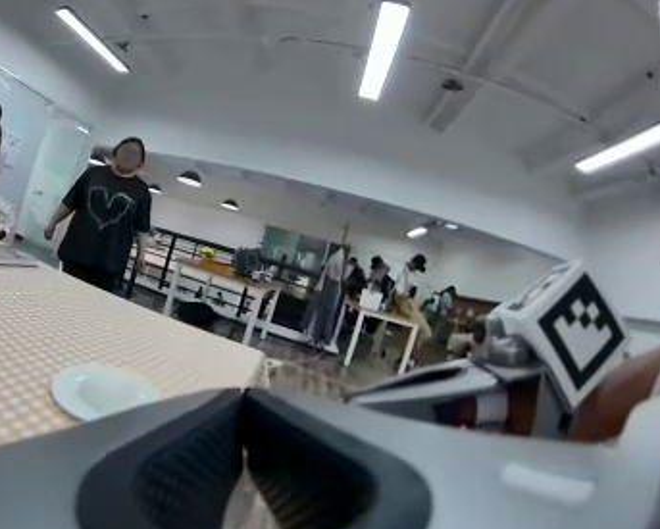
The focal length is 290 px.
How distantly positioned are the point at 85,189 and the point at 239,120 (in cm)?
293.2

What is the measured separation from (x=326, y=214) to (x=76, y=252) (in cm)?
453.6

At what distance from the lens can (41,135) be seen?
2454 millimetres

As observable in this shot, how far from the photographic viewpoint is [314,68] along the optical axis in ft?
11.59

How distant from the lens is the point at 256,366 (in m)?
0.68

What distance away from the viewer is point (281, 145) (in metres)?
3.79

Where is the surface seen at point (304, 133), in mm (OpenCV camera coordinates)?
(-278, -1800, 3815)

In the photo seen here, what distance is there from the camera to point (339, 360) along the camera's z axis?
3.66 metres

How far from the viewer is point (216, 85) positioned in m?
3.71

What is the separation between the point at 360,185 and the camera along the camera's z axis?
3.87 m

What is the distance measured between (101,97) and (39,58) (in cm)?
135.8

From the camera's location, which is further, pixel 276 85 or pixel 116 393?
pixel 276 85

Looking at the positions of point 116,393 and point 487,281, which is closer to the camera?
point 116,393

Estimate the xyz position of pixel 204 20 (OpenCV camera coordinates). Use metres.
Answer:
(-1.345, -3.090, 2.696)

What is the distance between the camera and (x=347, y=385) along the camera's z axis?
286.2 cm

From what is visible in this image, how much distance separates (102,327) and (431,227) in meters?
6.08

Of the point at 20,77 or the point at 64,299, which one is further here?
the point at 20,77

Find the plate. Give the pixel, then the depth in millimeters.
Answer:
[104,389], 314 millimeters
